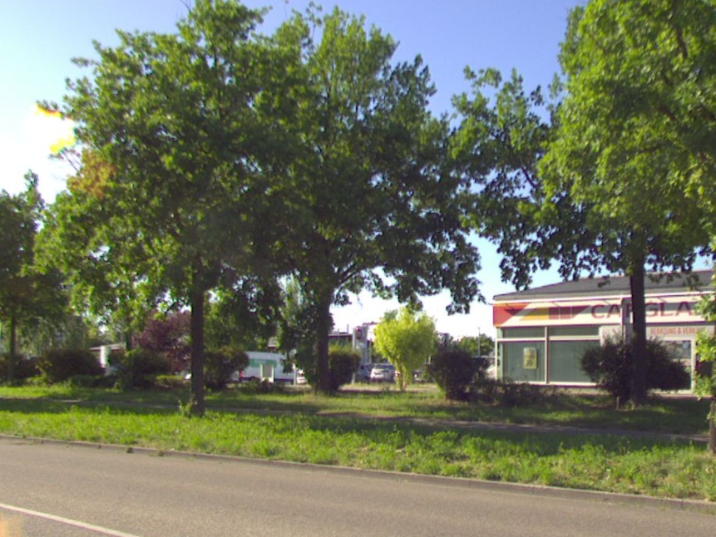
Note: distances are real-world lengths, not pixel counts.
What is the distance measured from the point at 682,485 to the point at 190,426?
11993mm

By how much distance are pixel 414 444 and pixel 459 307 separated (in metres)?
15.5

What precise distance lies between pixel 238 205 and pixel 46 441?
6.94m

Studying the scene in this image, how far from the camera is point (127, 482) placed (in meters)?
11.9

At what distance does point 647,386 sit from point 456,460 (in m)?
10.3

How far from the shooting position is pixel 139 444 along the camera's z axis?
16893 millimetres

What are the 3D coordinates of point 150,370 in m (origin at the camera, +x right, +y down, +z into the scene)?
(-9.63, 4.65, 38.91)

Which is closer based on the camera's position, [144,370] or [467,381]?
[467,381]

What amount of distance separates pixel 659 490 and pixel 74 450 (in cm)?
1242

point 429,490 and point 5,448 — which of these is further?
point 5,448

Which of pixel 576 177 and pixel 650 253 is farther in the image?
pixel 650 253

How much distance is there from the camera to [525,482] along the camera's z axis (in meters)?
11.1

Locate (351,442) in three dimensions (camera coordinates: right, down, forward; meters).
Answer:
(-0.11, 3.10, 14.95)

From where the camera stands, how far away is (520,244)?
2239cm

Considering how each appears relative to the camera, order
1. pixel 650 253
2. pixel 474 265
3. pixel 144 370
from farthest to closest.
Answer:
pixel 144 370 → pixel 474 265 → pixel 650 253

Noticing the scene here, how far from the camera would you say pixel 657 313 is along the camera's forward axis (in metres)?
31.9

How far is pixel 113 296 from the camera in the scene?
22.3 metres

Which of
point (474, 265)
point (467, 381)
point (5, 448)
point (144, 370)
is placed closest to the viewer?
point (5, 448)

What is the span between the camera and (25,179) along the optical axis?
29.1m

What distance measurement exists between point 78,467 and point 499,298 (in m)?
25.5

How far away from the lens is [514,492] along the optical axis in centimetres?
1089

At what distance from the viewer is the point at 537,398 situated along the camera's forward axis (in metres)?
23.5

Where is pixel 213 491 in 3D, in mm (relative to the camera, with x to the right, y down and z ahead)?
(-1916, 2899, 10966)
